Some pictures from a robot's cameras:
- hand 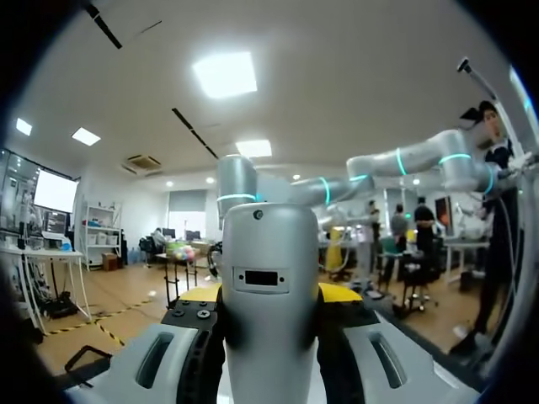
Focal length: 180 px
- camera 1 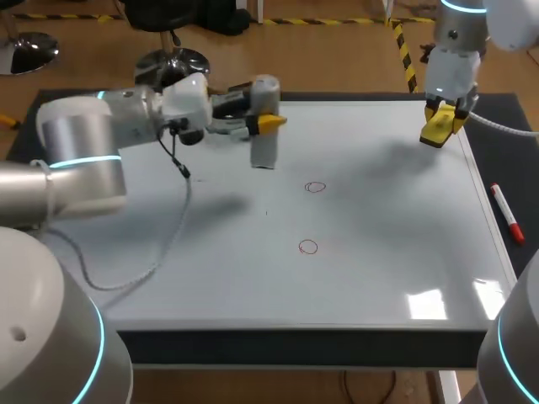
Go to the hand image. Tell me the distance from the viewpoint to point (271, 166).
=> 404 centimetres
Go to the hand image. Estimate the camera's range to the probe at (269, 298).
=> 7 centimetres
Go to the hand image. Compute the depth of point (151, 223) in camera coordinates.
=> 463 centimetres
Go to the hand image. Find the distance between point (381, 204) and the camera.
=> 431 centimetres
